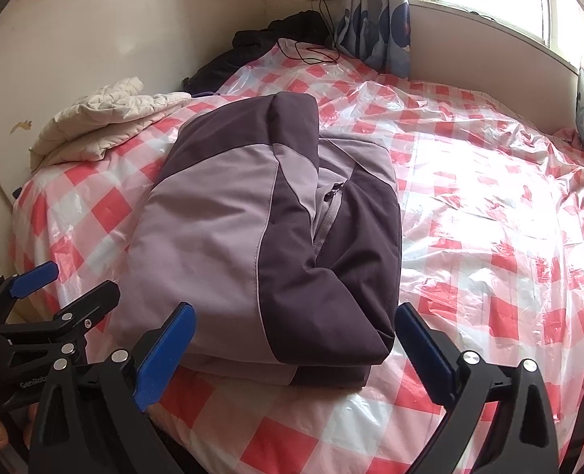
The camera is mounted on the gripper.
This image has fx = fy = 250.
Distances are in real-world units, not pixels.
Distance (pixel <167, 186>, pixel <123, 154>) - 9 in
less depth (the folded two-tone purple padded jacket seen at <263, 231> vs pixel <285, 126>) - the folded two-tone purple padded jacket seen at <263, 231>
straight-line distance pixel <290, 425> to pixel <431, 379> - 7 in
